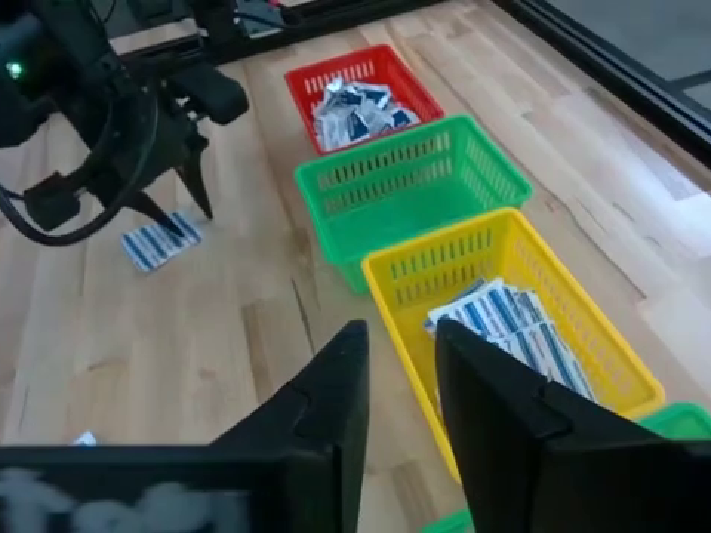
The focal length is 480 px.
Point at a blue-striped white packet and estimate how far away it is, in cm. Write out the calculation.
Pixel: (153, 245)
Edges: (129, 257), (193, 225)
Size in pixels = √((193 - 129)² + (257 - 225)²) = 72 px
Physical size ≈ 6.2 cm
Depth = focal length × physical size / size in pixels = 480 × 6.2 / 72 = 41.3 cm
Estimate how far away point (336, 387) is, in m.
0.073
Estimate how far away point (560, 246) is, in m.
0.373
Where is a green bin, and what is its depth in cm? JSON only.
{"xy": [430, 176], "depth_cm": 42.8}
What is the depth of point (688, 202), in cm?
38.3
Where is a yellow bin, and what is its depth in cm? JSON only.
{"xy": [492, 246], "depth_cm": 34.1}
